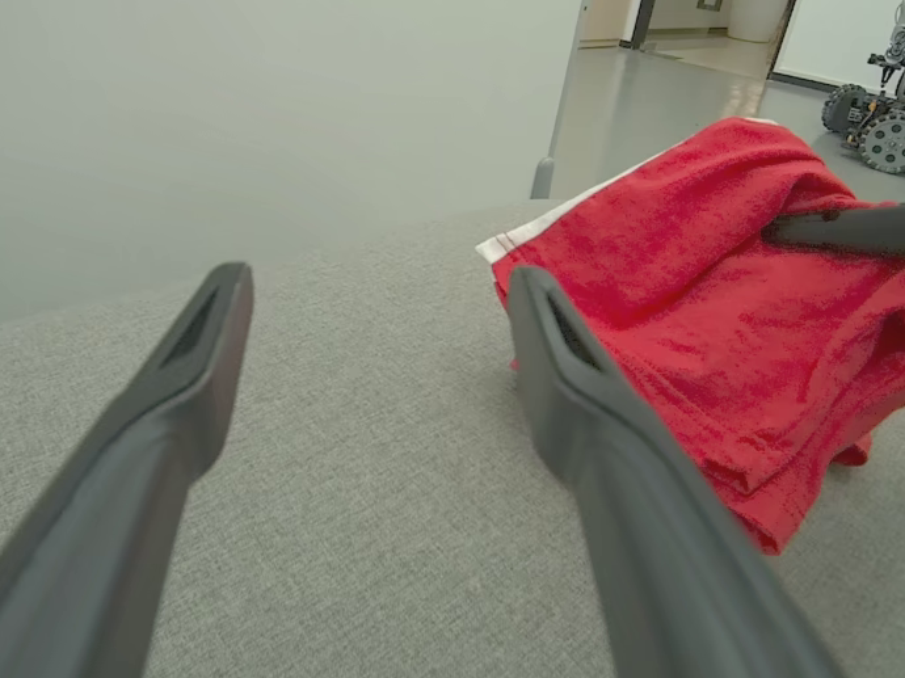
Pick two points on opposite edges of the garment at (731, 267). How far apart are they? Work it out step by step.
Physical size ≈ 13.6 cm
Opposite edges: (629, 170), (888, 416)
Size in the image = sqrt((888 - 629)^2 + (416 - 170)^2) = 357 px
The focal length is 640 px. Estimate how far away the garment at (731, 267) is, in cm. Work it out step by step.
Depth = focal length * physical size / size in the image = 640 * 13.6 / 357 = 24.4 cm
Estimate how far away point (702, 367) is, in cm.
24.5
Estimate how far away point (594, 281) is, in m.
0.284
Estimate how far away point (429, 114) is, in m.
0.928
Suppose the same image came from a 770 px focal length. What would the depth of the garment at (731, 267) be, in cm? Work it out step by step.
Depth = focal length * physical size / size in the image = 770 * 13.6 / 357 = 29.3 cm
